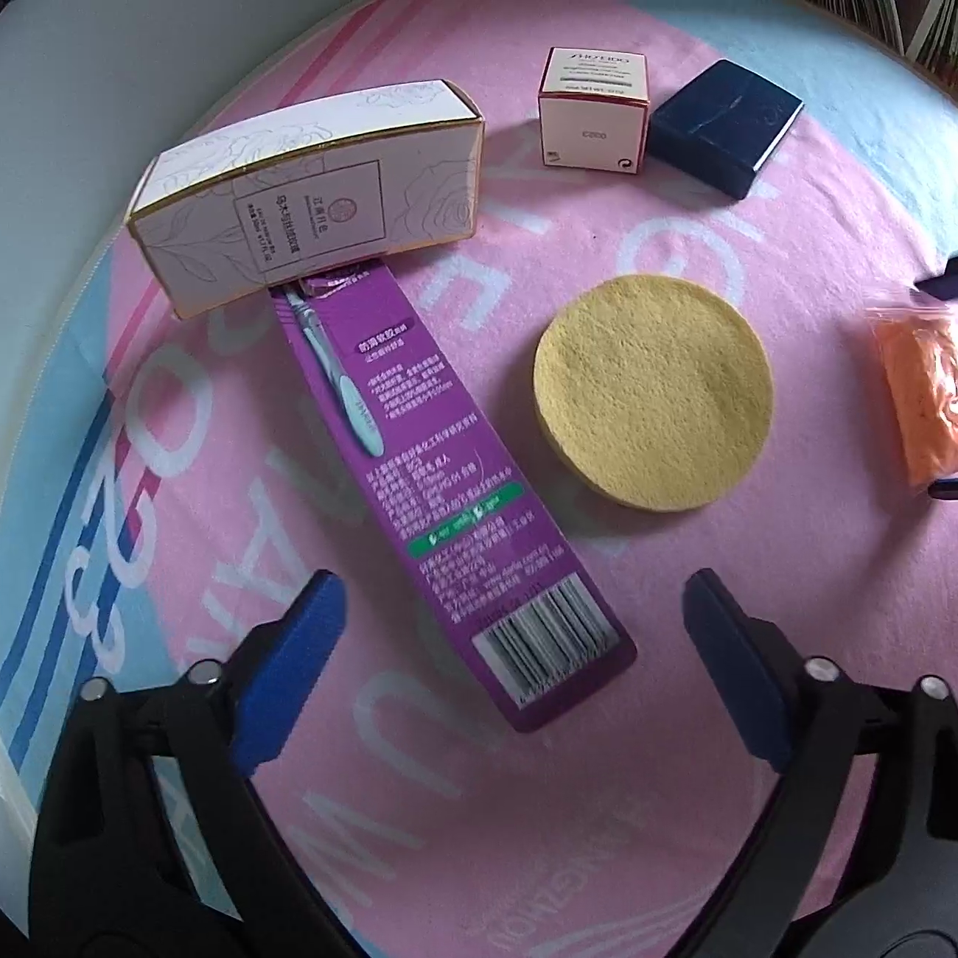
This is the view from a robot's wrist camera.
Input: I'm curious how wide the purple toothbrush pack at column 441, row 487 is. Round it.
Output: About 0.04 metres
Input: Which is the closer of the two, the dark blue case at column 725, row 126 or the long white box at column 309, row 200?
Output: The long white box
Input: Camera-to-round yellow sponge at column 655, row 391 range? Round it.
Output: About 0.13 metres
